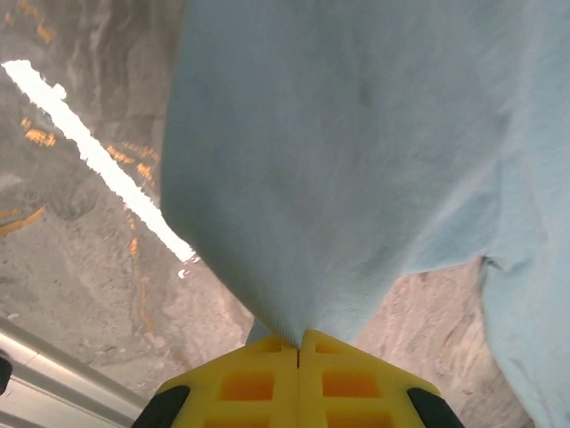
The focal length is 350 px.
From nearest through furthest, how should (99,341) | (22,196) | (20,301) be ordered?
(22,196), (20,301), (99,341)

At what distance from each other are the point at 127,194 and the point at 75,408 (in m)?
0.13

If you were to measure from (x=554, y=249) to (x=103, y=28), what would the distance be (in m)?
0.26

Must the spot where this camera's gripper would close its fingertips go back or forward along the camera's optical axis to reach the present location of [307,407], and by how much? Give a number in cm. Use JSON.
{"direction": "back", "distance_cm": 3.7}

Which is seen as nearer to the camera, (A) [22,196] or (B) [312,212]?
(A) [22,196]

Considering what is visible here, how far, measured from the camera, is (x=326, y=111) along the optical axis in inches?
4.73

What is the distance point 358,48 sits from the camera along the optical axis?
0.11 meters

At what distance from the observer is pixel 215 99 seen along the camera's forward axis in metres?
0.10

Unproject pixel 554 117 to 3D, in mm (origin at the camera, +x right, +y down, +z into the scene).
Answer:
(116, -42, 151)

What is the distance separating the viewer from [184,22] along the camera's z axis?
3.56 inches

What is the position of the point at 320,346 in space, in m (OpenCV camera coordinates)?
(0.007, 0.030, 0.078)

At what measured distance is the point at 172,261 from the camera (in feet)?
0.45

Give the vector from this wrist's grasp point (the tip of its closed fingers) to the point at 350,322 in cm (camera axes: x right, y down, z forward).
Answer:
(3.1, 2.2, 9.2)

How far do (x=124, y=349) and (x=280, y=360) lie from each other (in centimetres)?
11.8

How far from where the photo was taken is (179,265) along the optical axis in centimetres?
13.8

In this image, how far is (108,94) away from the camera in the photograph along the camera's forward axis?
9.5 cm

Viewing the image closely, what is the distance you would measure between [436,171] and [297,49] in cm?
8.0

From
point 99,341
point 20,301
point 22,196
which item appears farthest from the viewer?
point 99,341

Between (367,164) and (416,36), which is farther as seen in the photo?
(367,164)

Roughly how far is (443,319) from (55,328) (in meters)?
0.22

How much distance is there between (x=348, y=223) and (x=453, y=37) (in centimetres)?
7.9

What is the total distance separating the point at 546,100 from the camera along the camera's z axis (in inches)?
5.68

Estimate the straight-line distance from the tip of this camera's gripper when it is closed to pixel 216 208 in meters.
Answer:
0.05

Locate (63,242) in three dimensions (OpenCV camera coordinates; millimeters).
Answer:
(-76, 9, 117)

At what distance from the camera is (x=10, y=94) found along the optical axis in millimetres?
88

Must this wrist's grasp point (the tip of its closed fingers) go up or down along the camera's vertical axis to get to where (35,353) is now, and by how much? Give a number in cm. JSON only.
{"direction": "down", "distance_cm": 2.3}

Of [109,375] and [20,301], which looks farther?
[109,375]
